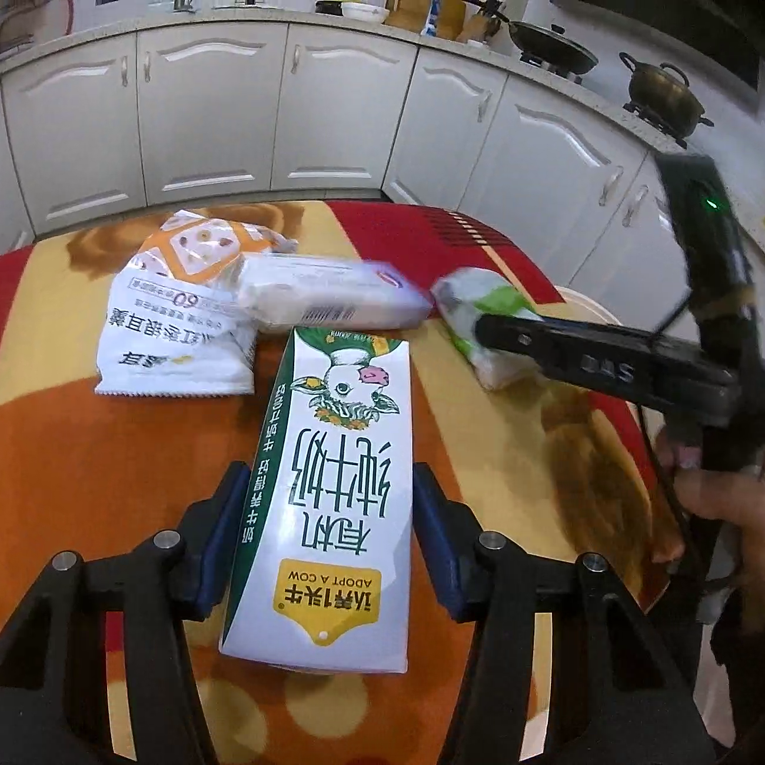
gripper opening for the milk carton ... 0.05 m
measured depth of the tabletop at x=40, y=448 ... 0.13 m
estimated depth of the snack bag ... 0.17 m
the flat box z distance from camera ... 0.15 m
